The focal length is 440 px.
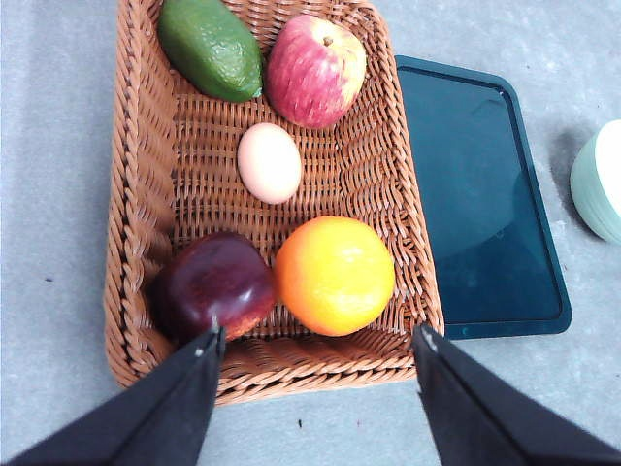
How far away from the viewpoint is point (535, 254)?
0.423 m

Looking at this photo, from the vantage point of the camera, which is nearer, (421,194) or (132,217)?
(132,217)

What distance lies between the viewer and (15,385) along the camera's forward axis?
0.247 meters

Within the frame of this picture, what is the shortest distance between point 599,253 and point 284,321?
35.2 cm

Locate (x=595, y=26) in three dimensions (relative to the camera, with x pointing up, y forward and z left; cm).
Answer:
(28.2, 60.4, -37.3)

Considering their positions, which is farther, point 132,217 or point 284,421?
point 284,421

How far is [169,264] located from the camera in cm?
24.6

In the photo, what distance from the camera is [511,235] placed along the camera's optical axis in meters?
0.420

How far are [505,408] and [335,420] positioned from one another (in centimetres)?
24.4

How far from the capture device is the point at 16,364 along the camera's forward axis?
251 millimetres

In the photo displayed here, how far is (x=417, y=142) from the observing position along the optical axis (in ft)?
1.353

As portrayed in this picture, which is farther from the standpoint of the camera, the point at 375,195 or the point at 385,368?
the point at 375,195

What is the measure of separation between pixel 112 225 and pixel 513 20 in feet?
1.720

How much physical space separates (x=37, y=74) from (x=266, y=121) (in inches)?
6.33

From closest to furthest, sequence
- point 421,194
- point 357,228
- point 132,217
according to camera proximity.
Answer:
point 132,217 < point 357,228 < point 421,194

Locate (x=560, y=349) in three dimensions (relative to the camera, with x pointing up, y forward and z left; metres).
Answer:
(-0.105, 0.401, -0.214)

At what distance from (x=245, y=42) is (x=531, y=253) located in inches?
12.46

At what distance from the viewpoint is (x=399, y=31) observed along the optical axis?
1.493 ft

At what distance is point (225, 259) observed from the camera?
0.241m

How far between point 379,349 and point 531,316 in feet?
0.618

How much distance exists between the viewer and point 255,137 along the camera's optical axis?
11.87 inches

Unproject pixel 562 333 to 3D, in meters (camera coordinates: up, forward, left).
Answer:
(-0.093, 0.407, -0.219)

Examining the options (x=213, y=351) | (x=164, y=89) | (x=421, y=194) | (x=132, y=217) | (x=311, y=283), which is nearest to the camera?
(x=213, y=351)
